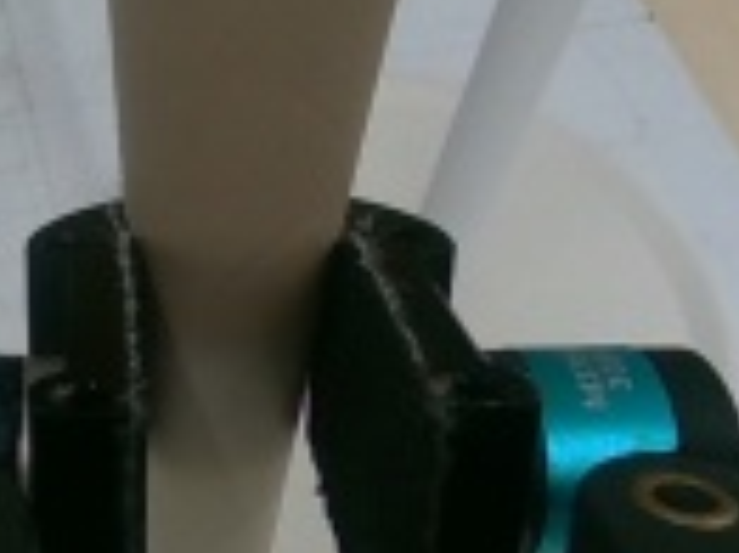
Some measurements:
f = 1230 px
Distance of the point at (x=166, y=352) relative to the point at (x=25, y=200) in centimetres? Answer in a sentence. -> In the real scene, the point at (x=25, y=200) and the point at (x=166, y=352) are separated by 33.1cm, point to point.
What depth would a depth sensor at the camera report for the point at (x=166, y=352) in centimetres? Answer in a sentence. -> From where the picture was taken, the point at (x=166, y=352) is about 10.2cm away.
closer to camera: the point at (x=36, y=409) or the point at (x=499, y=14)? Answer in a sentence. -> The nearer to the camera, of the point at (x=36, y=409) and the point at (x=499, y=14), is the point at (x=36, y=409).
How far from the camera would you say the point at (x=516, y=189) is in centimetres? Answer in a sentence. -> The estimated depth of the point at (x=516, y=189) from the camera is 44.9cm.
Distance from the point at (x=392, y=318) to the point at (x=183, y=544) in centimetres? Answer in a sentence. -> The distance from the point at (x=183, y=544) to the point at (x=392, y=318) is 5.6cm.
